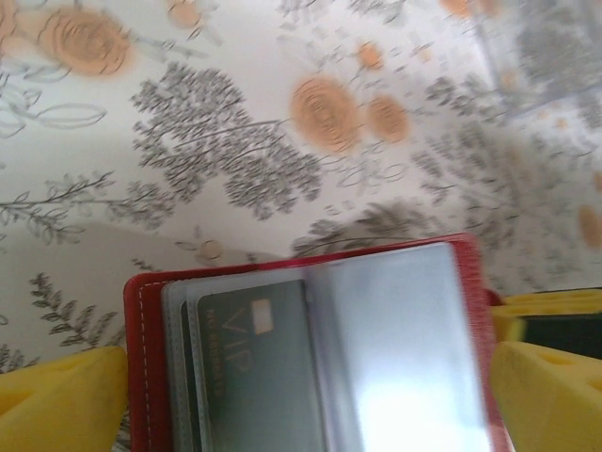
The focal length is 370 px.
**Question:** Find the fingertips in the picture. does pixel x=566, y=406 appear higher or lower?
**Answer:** lower

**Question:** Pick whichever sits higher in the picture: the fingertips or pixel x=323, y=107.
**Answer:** pixel x=323, y=107

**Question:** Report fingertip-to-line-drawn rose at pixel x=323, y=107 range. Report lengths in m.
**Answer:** 0.132 m

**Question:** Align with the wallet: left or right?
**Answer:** right

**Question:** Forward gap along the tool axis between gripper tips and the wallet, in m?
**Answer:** 0.028 m

